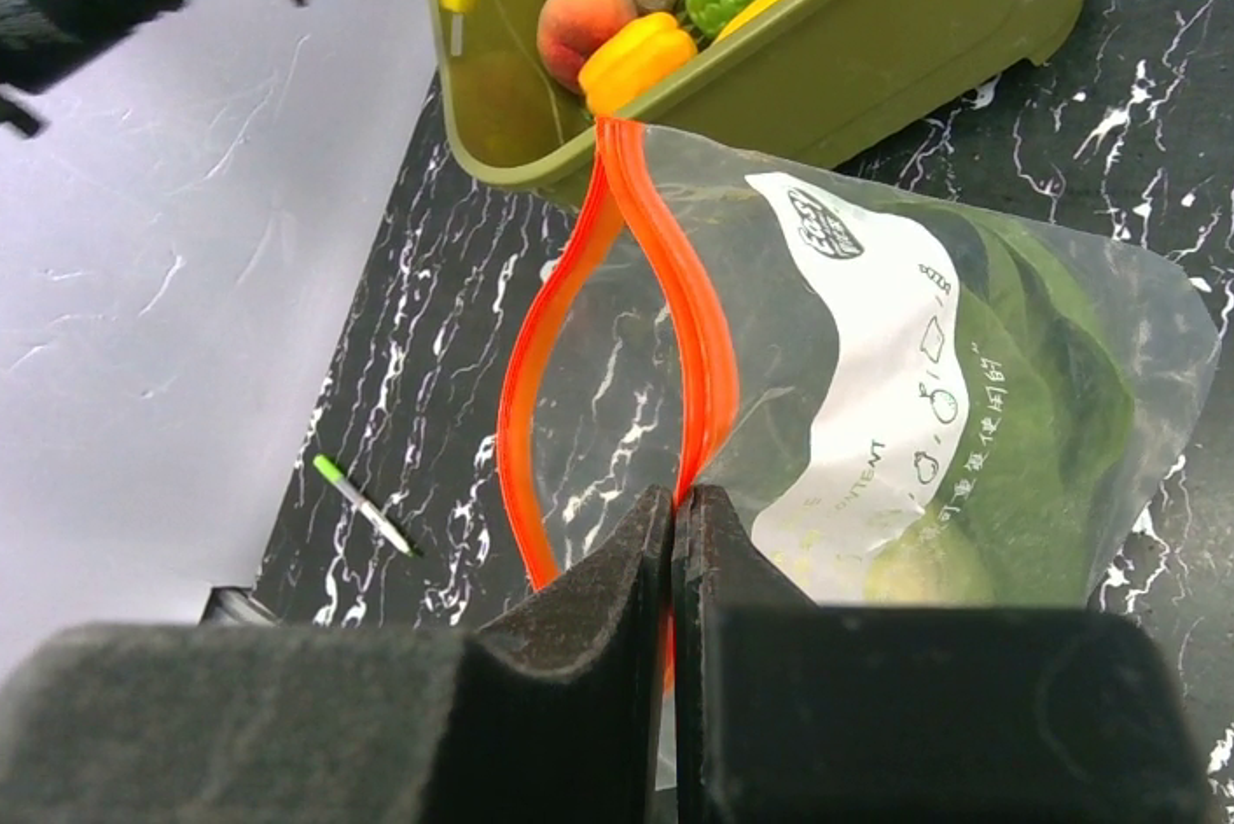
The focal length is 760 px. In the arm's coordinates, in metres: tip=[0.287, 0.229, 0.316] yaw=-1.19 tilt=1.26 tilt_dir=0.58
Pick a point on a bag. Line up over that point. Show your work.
Bag: pixel (880, 356)
Where the gripper would land: (994, 599)
Gap right in the image ≈ 0.032 m (measured parallel to the ground, though from here the point appears left of the landing spot)
Gap up in the image ≈ 0.037 m
Image right, in the arm's axes = (cos(yaw), sin(yaw)) = (cos(-1.19), sin(-1.19)) = (0.372, -0.928)
Image up, in the arm's axes = (-sin(yaw), cos(yaw)) = (0.928, 0.372)
Move = gap right · image right + gap up · image up = 0.032 · (0.372, -0.928) + 0.037 · (0.928, 0.372) = (0.046, -0.016) m
Goal = tip + move = (0.287, 0.229) + (0.046, -0.016) = (0.333, 0.213) m
Distance to move = √(0.046² + (-0.016)²) = 0.049 m
Already lined up (within 0.02 m)? 0.049 ≥ 0.02, so no
